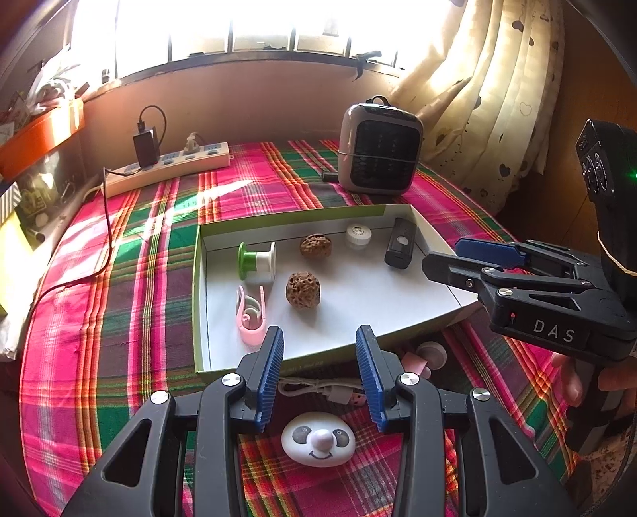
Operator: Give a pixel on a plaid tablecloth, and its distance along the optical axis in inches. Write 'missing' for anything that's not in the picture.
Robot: (119, 318), 6.7 inches
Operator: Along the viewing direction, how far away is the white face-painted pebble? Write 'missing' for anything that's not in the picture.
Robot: 4.5 inches.
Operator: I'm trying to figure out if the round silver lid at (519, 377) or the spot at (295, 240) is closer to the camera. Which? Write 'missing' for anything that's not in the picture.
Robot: missing
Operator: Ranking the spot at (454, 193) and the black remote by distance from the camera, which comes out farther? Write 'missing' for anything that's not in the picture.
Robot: Probably the spot at (454, 193).
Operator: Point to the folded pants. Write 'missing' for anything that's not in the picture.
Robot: missing
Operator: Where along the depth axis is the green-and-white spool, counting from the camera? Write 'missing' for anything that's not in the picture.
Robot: Depth: 7.9 inches.
